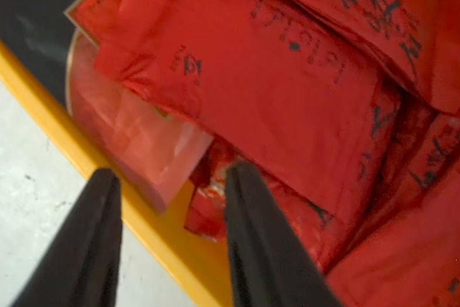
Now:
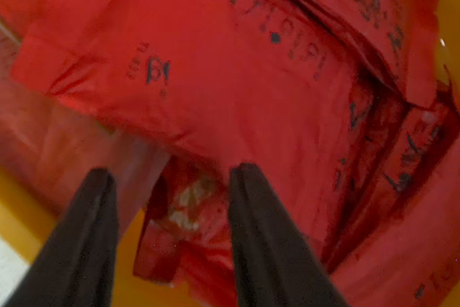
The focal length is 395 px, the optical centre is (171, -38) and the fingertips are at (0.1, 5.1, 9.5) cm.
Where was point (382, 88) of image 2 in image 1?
[407, 95]
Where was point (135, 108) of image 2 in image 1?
[177, 92]
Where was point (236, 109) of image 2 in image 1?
[259, 100]
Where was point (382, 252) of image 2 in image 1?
[404, 238]
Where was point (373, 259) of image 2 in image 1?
[395, 243]
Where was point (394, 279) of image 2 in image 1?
[421, 268]
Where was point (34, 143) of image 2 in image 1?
[110, 120]
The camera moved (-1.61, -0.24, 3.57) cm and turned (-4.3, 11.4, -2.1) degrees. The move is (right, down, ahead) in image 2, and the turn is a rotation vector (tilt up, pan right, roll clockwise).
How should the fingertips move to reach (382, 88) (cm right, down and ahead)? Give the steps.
Match in image 1: (407, 95)
Lens distortion: small
With the camera's turn undone = (407, 95) rotated by (4.3, -11.4, 2.1) degrees = (303, 59)
Parallax in x = 303 - 382 = -79 px
Pixels from centre = 303 - 171 = 132 px
Depth = (focal length * move right - pixels from centre * move ahead) / parallax = (395 * (-1.61) - 132 * 3.57) / (-79) = (-635.95 - 471.24) / (-79) = -1107.19 / (-79) = 14.0 cm
Right of the camera ≈ 7.5 cm
Down from the camera ≈ 4.2 cm
From the fingertips = (right, down, depth) - fingertips = (7.5, 4.2, 14.0) - (0.1, 5.1, 9.5) = (7.4, -0.9, 4.5) cm
Is that point where the fingertips would close? no
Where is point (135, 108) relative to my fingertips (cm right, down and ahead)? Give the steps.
Match in image 1: (177, 92)
Lens distortion: small
With the camera's turn undone = (177, 92) rotated by (4.3, -11.4, 2.1) degrees = (94, 60)
Parallax in y = 60 - 108 = -48 px
Pixels from centre = 60 - (-38) = 98 px
Depth = (focal length * move down - pixels from centre * move ahead) / parallax = (395 * (-0.24) - 98 * 3.57) / (-48) = (-94.8 - 349.86) / (-48) = -444.66 / (-48) = 9.3 cm
Right of the camera ≈ -0.8 cm
Down from the camera ≈ 3.2 cm
From the fingertips = (right, down, depth) - fingertips = (-0.8, 3.2, 9.3) - (0.1, 5.1, 9.5) = (-0.9, -1.9, -0.2) cm
Is that point where the fingertips would close? maybe
